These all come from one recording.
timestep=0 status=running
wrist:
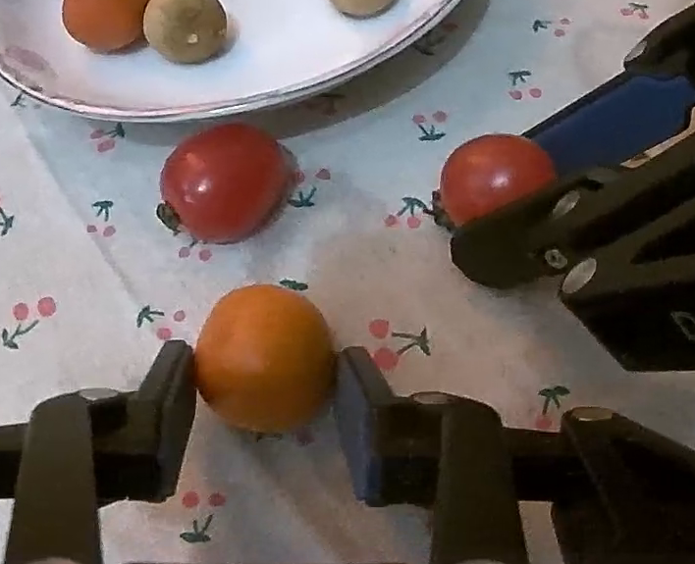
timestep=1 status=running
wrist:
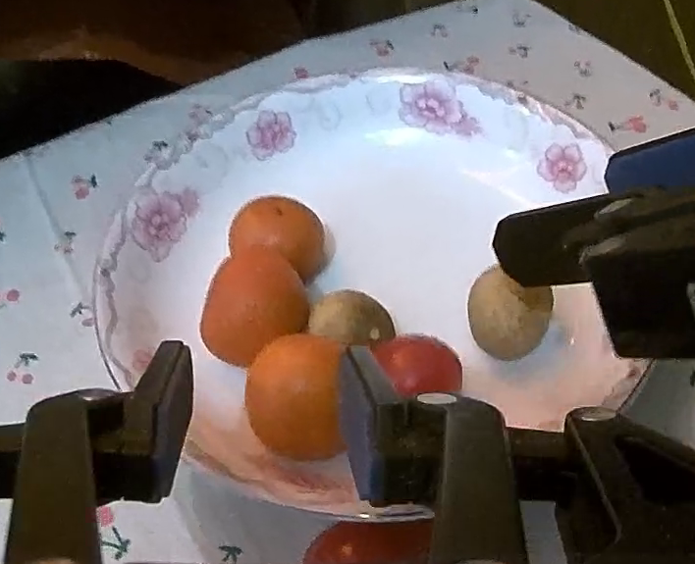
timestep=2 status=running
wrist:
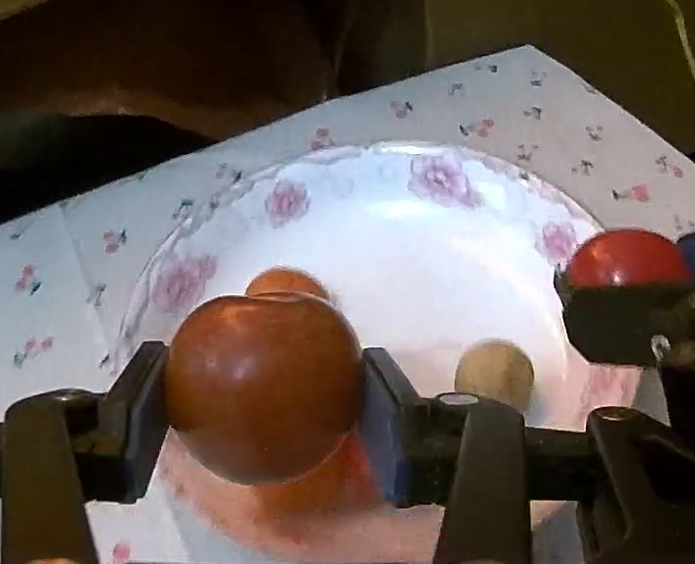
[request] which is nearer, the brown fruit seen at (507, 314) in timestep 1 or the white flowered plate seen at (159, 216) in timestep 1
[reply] The brown fruit.
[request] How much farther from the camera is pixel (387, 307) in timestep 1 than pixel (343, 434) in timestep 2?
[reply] 106 millimeters.
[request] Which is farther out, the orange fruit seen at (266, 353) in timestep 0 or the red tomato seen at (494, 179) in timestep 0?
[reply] The red tomato.
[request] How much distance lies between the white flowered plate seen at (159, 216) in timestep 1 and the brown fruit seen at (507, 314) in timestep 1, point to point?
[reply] 124 millimeters.
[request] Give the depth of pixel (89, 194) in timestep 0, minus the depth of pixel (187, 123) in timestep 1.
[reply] -108 millimeters.
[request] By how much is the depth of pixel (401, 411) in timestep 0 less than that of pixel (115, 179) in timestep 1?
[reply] 187 millimeters.
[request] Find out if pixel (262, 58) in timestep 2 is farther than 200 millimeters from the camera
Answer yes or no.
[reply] Yes.
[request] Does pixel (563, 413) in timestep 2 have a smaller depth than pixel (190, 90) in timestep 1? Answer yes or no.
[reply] Yes.
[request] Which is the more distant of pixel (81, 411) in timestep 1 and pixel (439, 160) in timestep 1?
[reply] Pixel (439, 160) in timestep 1.
